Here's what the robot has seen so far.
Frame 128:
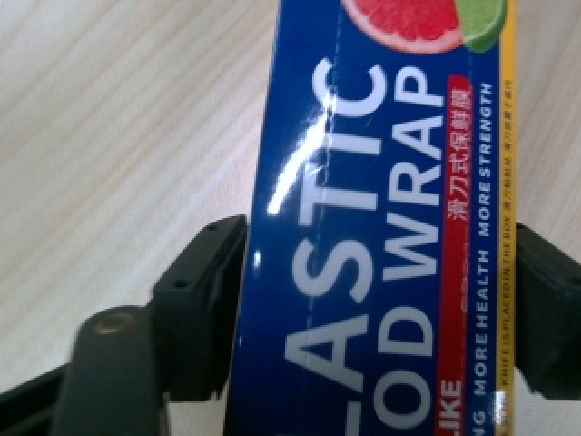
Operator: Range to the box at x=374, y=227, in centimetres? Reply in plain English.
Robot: In this image, the depth of the box at x=374, y=227 is roughly 6.8 cm.
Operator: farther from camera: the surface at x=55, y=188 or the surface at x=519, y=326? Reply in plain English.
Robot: For the surface at x=55, y=188 versus the surface at x=519, y=326, the deeper object is the surface at x=55, y=188.
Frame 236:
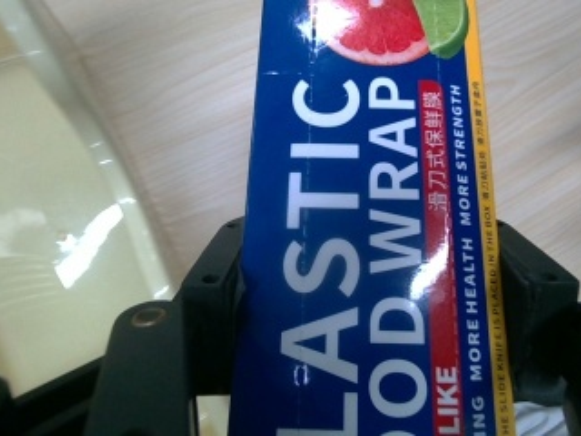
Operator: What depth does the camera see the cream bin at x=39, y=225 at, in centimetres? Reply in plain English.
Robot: In camera coordinates, the cream bin at x=39, y=225 has a depth of 32.2 cm.
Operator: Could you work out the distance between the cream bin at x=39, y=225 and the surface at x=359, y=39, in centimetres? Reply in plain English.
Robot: Taking depth into account, the cream bin at x=39, y=225 and the surface at x=359, y=39 are 30.8 cm apart.
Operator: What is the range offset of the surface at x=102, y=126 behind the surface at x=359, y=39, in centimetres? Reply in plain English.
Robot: The surface at x=102, y=126 is farther from the camera than the surface at x=359, y=39 by 19.9 cm.
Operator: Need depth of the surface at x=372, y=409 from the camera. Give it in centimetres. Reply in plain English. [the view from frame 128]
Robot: The surface at x=372, y=409 is at a depth of 6.3 cm.
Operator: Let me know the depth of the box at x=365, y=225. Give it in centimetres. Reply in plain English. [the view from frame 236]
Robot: From where the picture was taken, the box at x=365, y=225 is about 9.0 cm away.
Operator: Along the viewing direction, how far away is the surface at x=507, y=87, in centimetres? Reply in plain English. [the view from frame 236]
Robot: Judging by eye, the surface at x=507, y=87 is 38.5 cm from the camera.
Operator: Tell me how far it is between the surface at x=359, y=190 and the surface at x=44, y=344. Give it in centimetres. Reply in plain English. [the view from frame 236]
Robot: distance from the surface at x=359, y=190 to the surface at x=44, y=344 is roughly 32.1 cm
